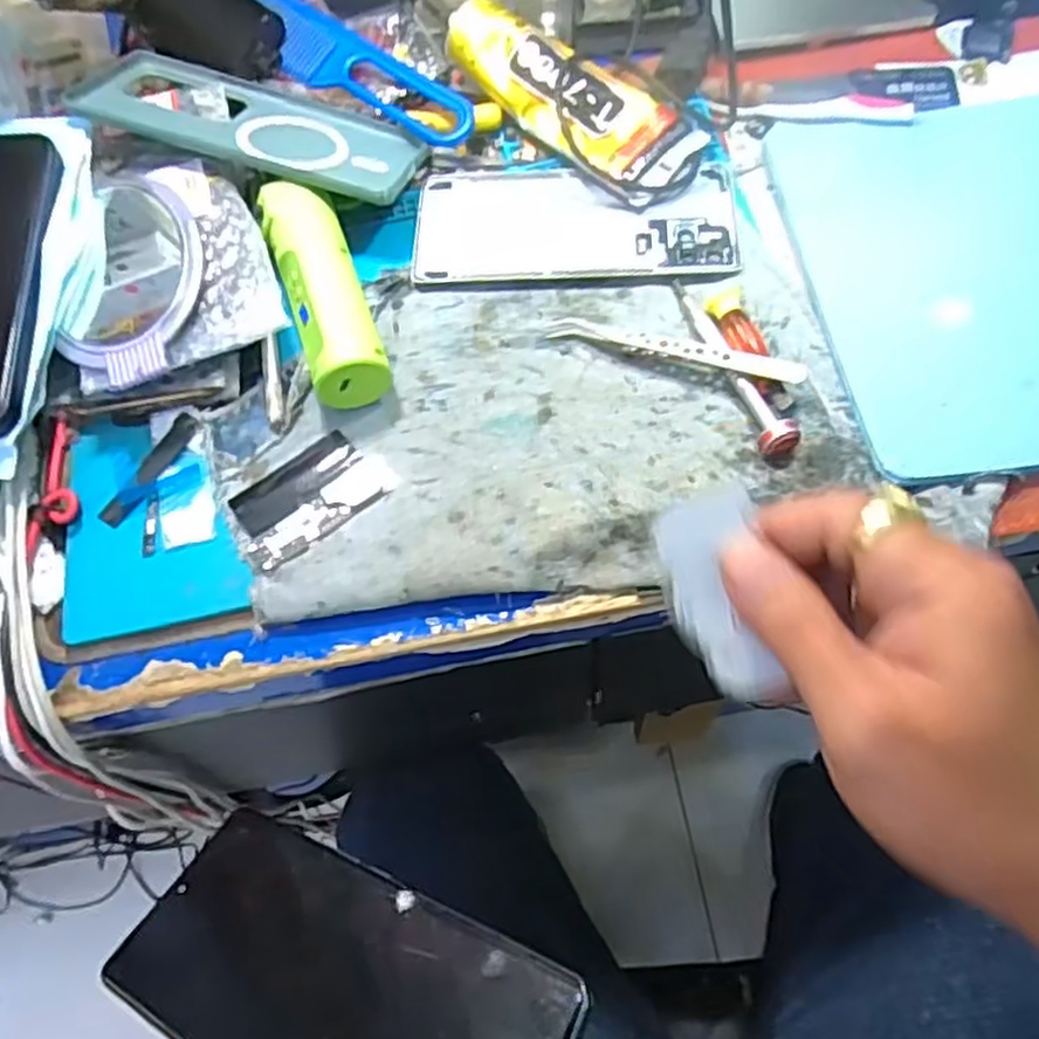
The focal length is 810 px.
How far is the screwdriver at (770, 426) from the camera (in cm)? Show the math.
Edges: (675, 281), (776, 462)
Physical size across the view ≈ 9.3 cm
Size in the image = √((776 - 675)² + (462 - 281)²) = 207 px
Distance = focal length · physical size / size in the image = 810 · 9.3 / 207 = 36.4 cm
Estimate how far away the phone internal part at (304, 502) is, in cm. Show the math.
Edges: (246, 553), (384, 460)
Physical size across the view ≈ 7.4 cm
Size in the image = √((384 - 246)² + (553 - 460)²) = 166 px
Distance = focal length · physical size / size in the image = 810 · 7.4 / 166 = 36.1 cm
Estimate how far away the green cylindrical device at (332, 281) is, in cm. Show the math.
Edges: (289, 181), (362, 408)
Physical size across the view ≈ 11.2 cm
Size in the image = √((362 - 289)² + (408 - 181)²) = 238 px
Distance = focal length · physical size / size in the image = 810 · 11.2 / 238 = 38.1 cm
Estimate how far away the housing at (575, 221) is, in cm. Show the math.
Edges: (415, 229), (735, 221)
Physical size across the view ≈ 16.3 cm
Size in the image = √((735 - 415)² + (229 - 221)²) = 320 px
Distance = focal length · physical size / size in the image = 810 · 16.3 / 320 = 41.3 cm
